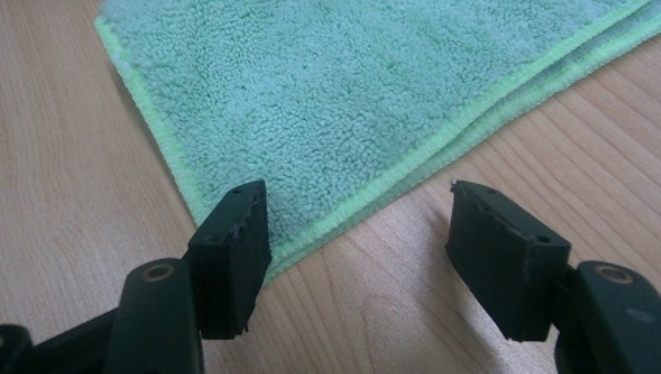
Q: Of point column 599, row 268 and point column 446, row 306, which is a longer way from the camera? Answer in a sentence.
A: Of the pair point column 599, row 268 and point column 446, row 306, the one farther out is point column 446, row 306.
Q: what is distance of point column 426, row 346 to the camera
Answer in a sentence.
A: Point column 426, row 346 lies at roughly 9.6cm from the camera.
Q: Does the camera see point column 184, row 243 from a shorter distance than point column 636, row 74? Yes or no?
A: Yes
